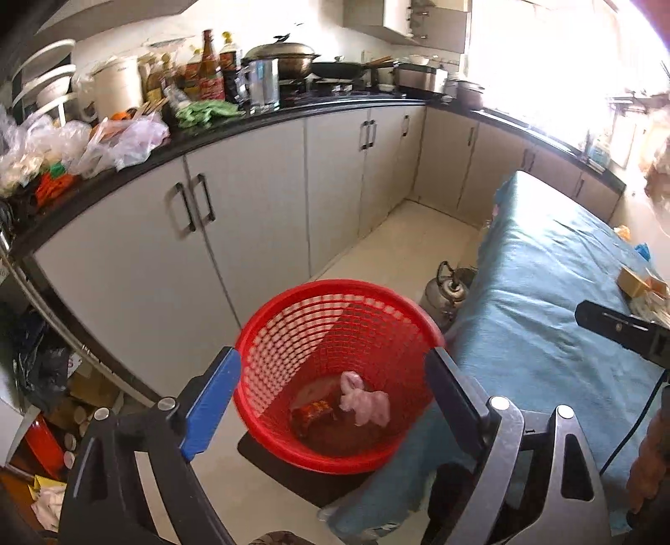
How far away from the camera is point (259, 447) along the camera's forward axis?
1.020 feet

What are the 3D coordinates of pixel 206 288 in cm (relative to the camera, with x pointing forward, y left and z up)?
(67.5, 36.2, -2.7)

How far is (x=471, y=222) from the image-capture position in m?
1.624

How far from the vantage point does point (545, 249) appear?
0.262 metres

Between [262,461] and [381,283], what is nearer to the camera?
[262,461]

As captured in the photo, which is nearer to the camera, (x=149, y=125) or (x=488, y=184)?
(x=149, y=125)

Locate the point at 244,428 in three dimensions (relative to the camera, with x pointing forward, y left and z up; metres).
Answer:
(0.732, 0.300, -0.507)

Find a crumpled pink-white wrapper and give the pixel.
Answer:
(364, 403)

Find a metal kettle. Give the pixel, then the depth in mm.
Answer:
[448, 289], 988 mm

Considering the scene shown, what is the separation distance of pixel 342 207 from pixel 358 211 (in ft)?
0.532

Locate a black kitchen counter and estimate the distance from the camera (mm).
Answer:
(272, 122), 582 mm

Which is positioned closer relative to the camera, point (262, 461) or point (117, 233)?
point (262, 461)

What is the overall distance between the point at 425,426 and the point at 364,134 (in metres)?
1.079

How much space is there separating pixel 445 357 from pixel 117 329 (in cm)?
67.9

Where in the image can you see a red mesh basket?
(335, 327)

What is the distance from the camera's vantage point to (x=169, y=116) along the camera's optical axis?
0.493 metres

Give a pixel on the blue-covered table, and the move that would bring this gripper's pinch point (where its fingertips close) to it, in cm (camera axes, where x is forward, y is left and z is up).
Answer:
[545, 294], offset (7.3, -22.4, 1.9)

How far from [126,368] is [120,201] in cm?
45.6

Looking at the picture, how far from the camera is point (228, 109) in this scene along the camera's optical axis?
541 millimetres

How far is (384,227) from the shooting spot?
5.050 feet

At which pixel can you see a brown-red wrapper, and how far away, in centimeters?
[312,413], 32.6 centimeters

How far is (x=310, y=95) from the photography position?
0.770 meters

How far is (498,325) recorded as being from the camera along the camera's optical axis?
17.9 centimetres
